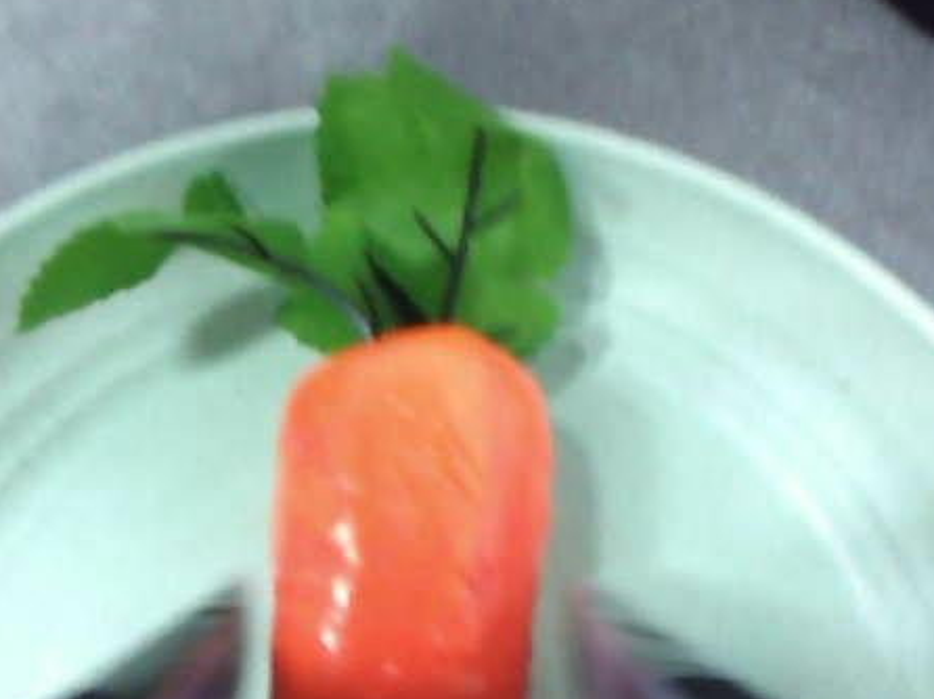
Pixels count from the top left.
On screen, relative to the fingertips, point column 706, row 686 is lower.
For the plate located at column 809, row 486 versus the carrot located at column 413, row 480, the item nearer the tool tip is the carrot.
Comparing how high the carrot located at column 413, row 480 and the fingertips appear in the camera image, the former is higher.
